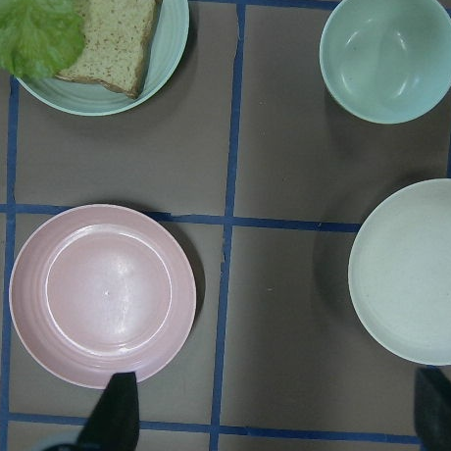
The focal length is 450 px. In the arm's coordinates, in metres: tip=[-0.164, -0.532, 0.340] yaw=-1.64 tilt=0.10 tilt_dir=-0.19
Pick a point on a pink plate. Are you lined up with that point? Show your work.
Pink plate: pixel (103, 289)
Going straight down, the gripper lands at: (248, 263)
Error right in the image ~ -0.163 m
Error up in the image ~ -0.026 m
Image right, in the arm's axes = (cos(yaw), sin(yaw)) = (cos(-1.64), sin(-1.64)) = (-0.069, -0.998)
Image up, in the arm's axes = (-sin(yaw), cos(yaw)) = (0.998, -0.069)
Move = error right * image right + error up * image up = -0.163 * (-0.069, -0.998) + (-0.026) * (0.998, -0.069) = (-0.015, 0.164) m
New position = tip + move = (-0.164, -0.532) + (-0.015, 0.164) = (-0.179, -0.368) m
Distance to move = sqrt((-0.015)**2 + 0.164**2) = 0.165 m
Lined up (within 0.02 m)? 0.165 >= 0.02, so no
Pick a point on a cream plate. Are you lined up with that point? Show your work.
Cream plate: pixel (443, 262)
Going straight down, the gripper lands at: (248, 263)
Error right in the image ~ 0.215 m
Error up in the image ~ -0.001 m
Image right, in the arm's axes = (cos(yaw), sin(yaw)) = (cos(-1.64), sin(-1.64)) = (-0.069, -0.998)
Image up, in the arm's axes = (-sin(yaw), cos(yaw)) = (0.998, -0.069)
Move = error right * image right + error up * image up = 0.215 * (-0.069, -0.998) + (-0.001) * (0.998, -0.069) = (-0.016, -0.215) m
New position = tip + move = (-0.164, -0.532) + (-0.016, -0.215) = (-0.180, -0.747) m
Distance to move = sqrt((-0.016)**2 + (-0.215)**2) = 0.216 m
Lined up (within 0.02 m)? 0.216 >= 0.02, so no
